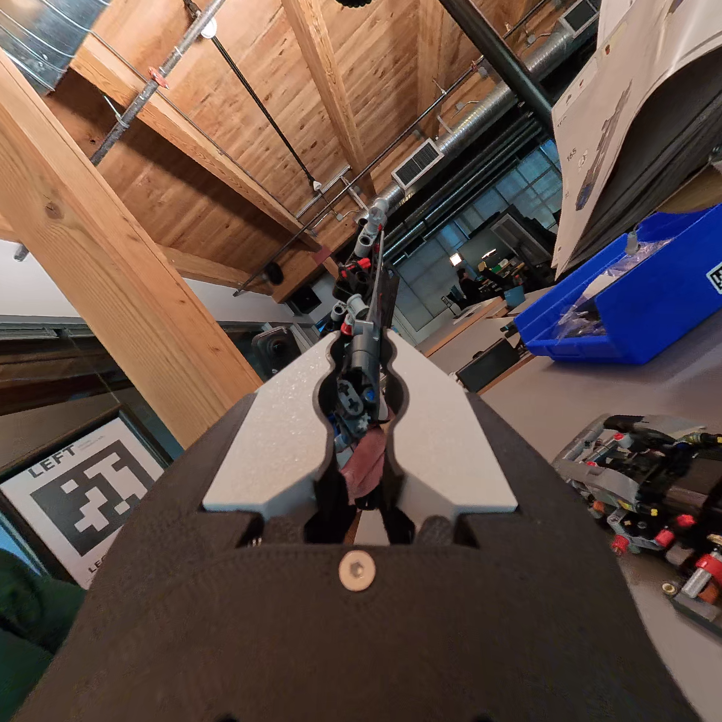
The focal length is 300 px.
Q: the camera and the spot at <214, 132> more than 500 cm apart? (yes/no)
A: no
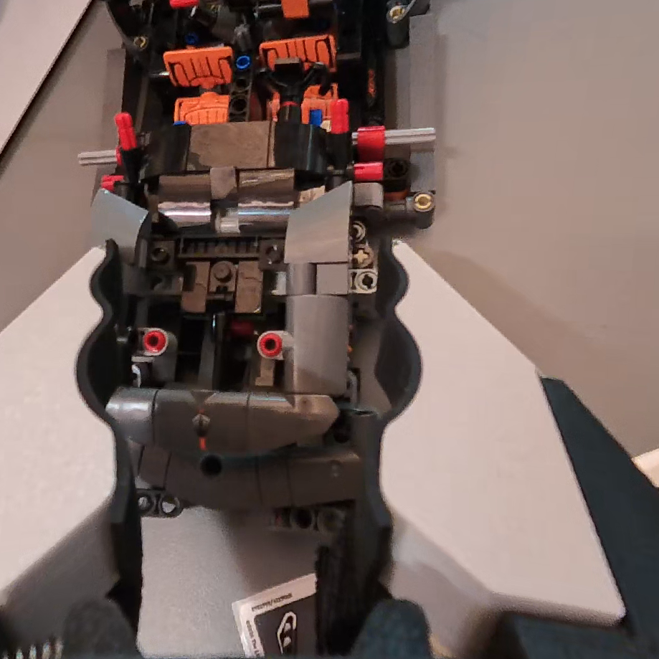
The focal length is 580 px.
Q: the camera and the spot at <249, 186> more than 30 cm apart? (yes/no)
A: no
